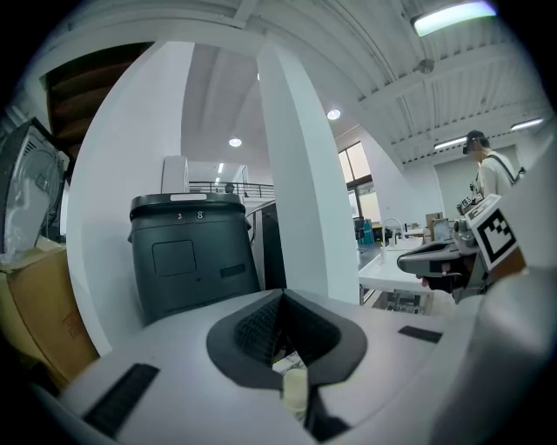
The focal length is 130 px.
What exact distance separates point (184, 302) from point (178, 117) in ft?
9.841

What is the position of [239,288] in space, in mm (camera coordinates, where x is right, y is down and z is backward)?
(-177, 286, -533)

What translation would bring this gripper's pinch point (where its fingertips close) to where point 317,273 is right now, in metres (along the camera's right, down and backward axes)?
(0.112, 0.108, -0.291)

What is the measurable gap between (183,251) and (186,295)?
17.0 centimetres

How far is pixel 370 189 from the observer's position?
14.807 feet

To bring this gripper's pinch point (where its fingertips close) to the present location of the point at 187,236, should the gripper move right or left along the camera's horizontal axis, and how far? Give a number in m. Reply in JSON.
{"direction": "left", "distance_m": 0.365}

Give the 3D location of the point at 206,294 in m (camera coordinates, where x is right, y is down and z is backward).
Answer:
(-0.290, 0.282, -0.446)

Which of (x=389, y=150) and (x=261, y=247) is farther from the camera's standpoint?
(x=389, y=150)

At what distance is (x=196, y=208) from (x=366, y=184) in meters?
5.815

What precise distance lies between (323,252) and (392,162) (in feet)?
18.366

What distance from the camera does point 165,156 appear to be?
126.5 cm

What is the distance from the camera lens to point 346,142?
4.738 metres

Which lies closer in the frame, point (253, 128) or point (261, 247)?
point (261, 247)

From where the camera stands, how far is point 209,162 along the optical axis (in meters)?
4.600

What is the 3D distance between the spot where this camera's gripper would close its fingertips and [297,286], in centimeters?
43.8

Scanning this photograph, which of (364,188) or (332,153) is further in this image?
(364,188)

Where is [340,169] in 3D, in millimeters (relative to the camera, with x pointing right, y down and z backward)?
(248, -220, -489)

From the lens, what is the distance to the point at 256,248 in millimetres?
960

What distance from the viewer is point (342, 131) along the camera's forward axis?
13.990ft

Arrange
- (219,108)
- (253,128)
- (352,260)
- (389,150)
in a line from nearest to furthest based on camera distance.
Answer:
(352,260), (389,150), (219,108), (253,128)

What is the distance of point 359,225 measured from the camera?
387.2 centimetres

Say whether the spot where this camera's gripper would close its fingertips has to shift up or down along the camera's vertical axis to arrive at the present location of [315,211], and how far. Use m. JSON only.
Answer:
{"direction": "up", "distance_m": 0.089}

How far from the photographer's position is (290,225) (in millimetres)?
505

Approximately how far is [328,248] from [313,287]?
152 millimetres

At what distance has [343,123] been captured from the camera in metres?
3.910

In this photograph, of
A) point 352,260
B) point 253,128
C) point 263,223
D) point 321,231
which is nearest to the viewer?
point 321,231

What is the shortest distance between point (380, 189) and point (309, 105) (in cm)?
525.0
